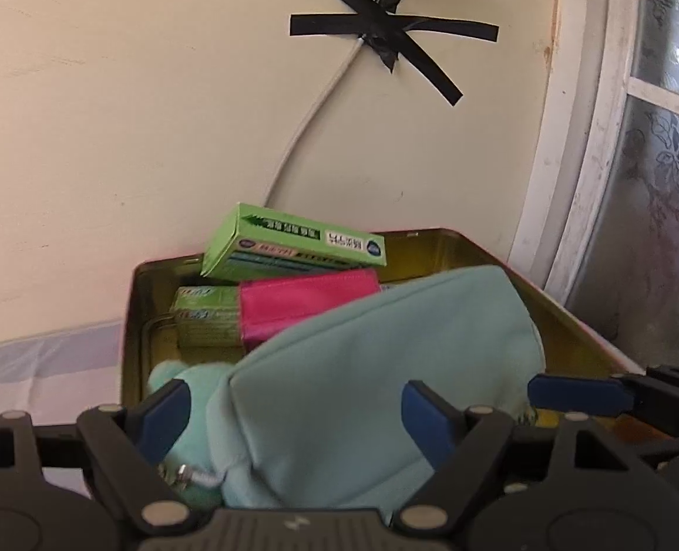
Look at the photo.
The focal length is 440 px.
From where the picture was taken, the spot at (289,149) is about 37.1cm away.
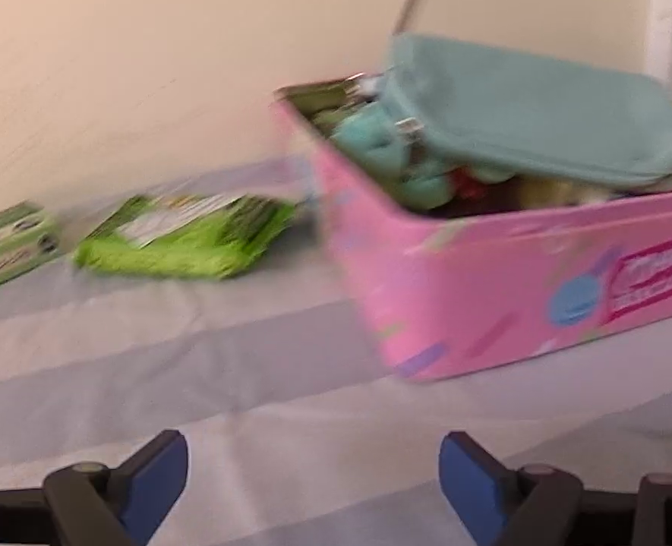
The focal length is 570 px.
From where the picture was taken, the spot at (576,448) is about 19.8cm away.
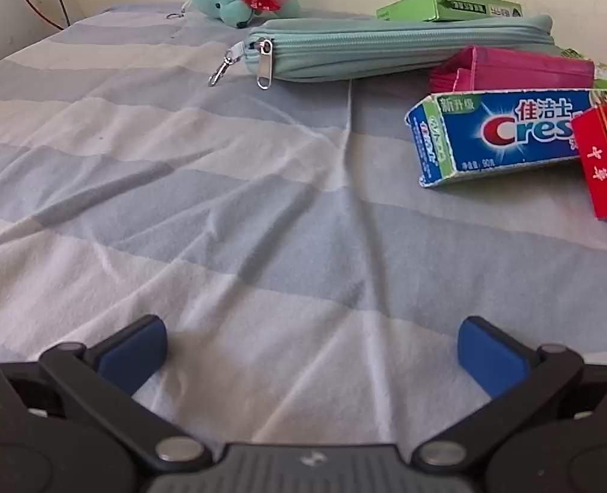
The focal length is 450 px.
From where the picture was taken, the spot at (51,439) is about 5.8cm away.
